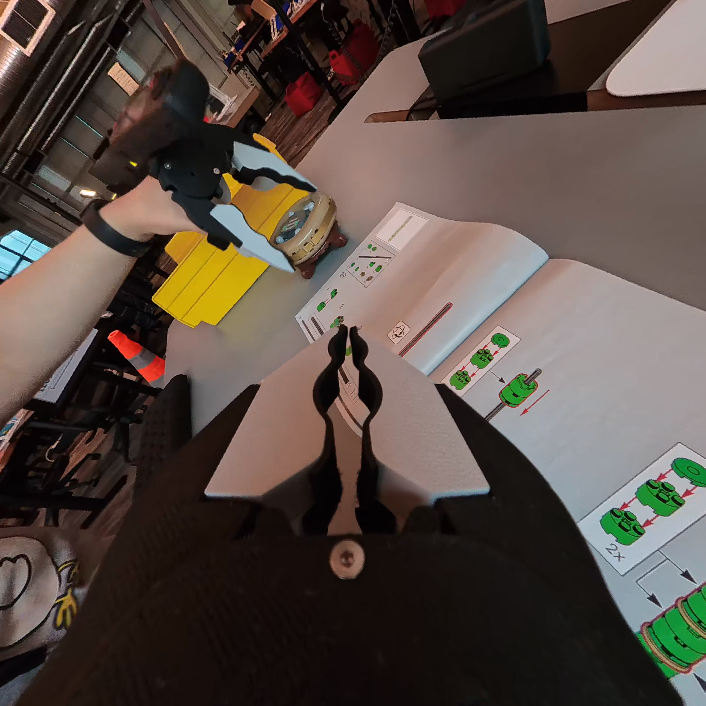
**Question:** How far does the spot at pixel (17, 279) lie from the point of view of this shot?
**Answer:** Looks like 32.7cm.

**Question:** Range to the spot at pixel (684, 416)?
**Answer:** Its depth is about 12.5cm.

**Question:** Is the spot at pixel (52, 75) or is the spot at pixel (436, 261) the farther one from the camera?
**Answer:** I think the spot at pixel (52, 75).

